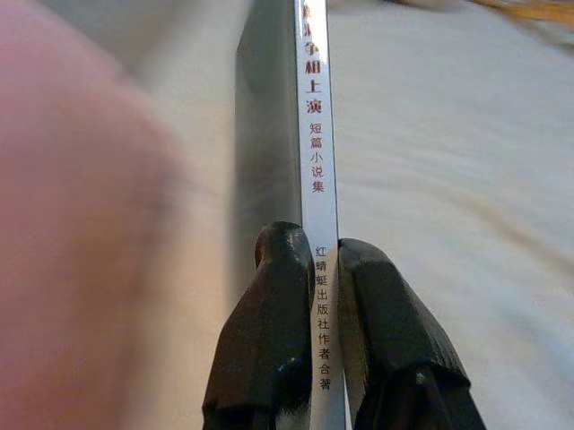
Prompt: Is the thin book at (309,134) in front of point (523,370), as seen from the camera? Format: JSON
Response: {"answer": true}

